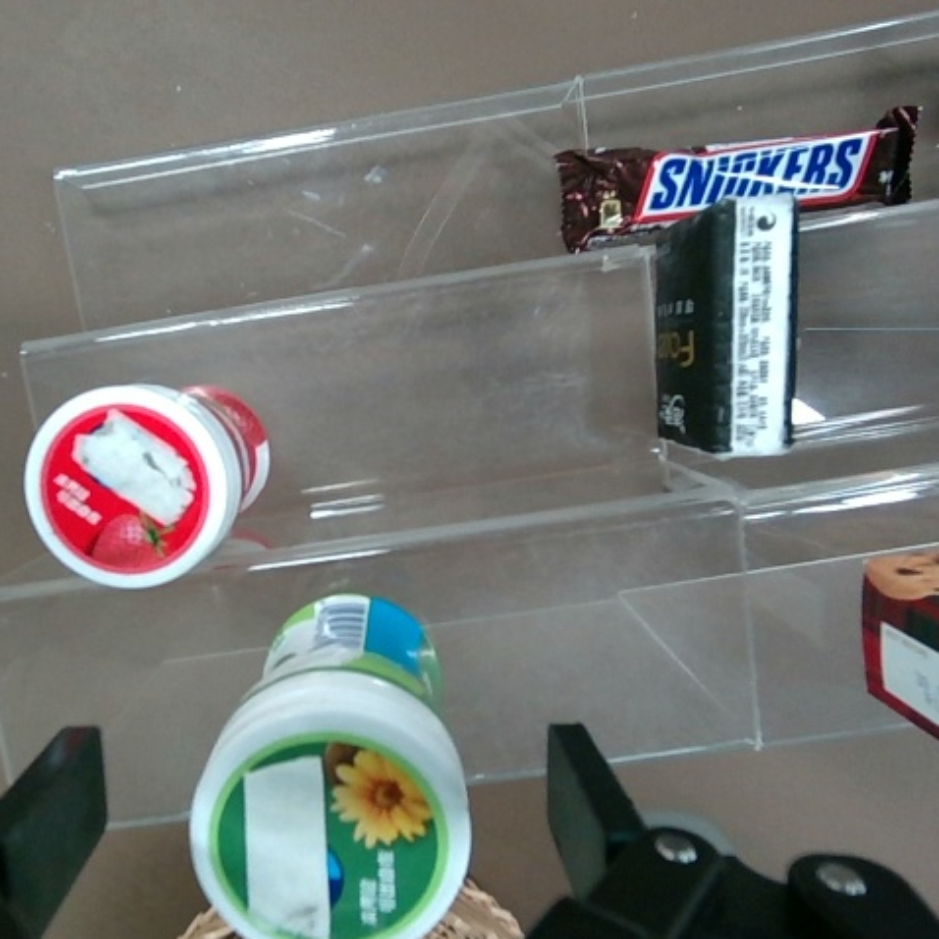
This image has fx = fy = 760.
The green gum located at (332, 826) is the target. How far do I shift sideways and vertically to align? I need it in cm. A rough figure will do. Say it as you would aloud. Right: zero centimetres / down: one centimetre
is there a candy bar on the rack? yes, there is
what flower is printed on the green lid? a yellow daisy-like flower
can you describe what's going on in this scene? a clear tiered rack holds some packaged snacks, including a snickers bar, a dark box, a red box with a cookie picture and two round tubs with white lids. black gripper fingers show at the bottom edge, with a bit of woven wicker between them.
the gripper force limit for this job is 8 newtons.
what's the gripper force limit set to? it's set to 8 newtons.
